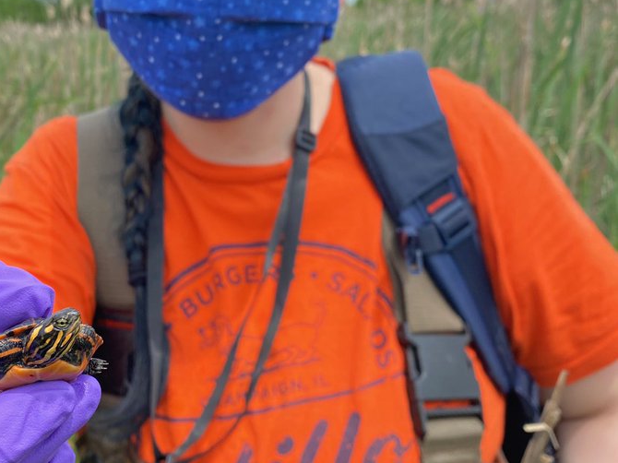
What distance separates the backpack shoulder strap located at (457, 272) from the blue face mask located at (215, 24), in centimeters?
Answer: approx. 22.4 cm
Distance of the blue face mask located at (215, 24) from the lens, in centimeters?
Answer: approx. 63.8 cm
